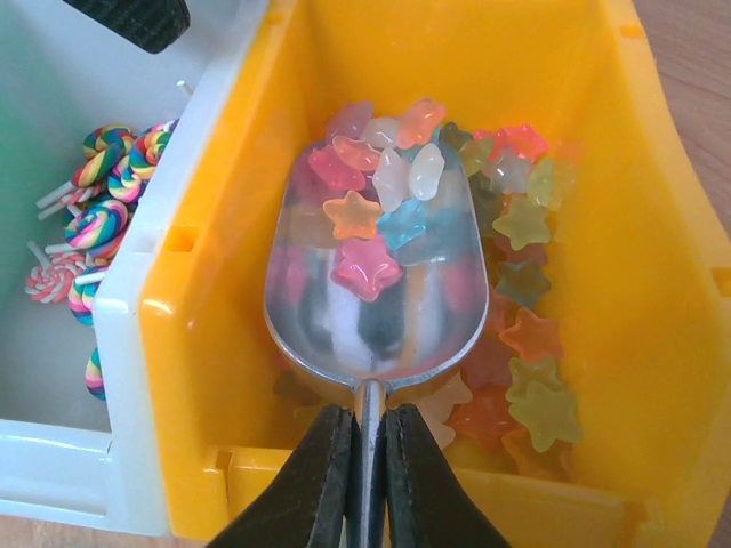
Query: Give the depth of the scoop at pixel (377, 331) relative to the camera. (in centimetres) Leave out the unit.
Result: 11
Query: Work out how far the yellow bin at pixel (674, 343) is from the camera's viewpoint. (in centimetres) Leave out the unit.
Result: 10
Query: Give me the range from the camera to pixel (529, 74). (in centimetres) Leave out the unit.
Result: 17
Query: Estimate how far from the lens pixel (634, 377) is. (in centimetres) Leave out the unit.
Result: 11
